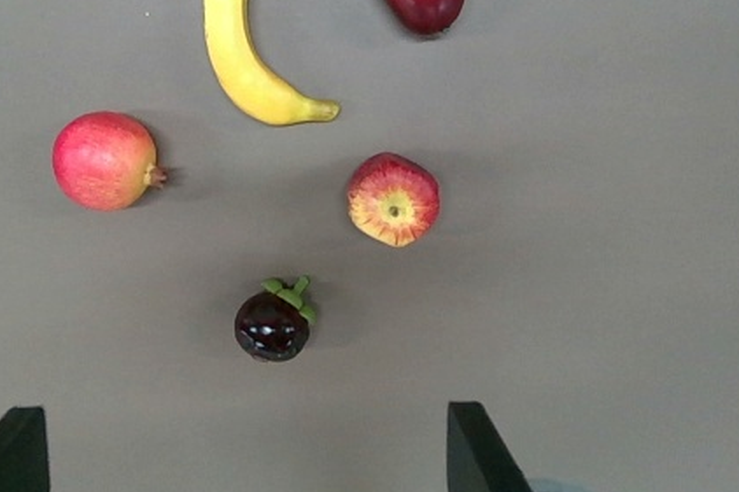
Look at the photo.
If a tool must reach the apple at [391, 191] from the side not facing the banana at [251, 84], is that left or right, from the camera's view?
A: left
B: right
B
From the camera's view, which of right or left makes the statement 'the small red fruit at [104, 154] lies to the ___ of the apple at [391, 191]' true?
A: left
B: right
A
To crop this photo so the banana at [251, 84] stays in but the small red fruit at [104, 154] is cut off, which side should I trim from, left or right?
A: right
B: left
B
